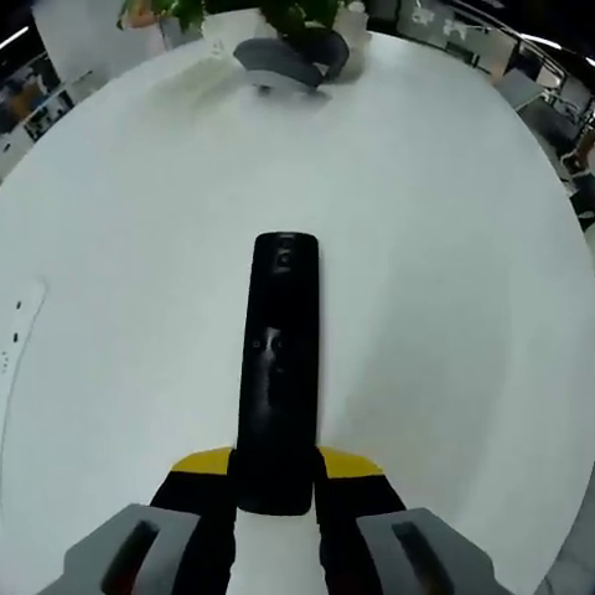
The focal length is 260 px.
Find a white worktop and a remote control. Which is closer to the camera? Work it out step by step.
White worktop: at (118, 248), depth ≈ 16.5 cm
Remote control: at (278, 372), depth ≈ 11.6 cm
Depths: 11.6 < 16.5
Answer: remote control
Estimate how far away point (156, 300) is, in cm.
15.0
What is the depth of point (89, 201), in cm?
18.8
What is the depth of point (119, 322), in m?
0.15
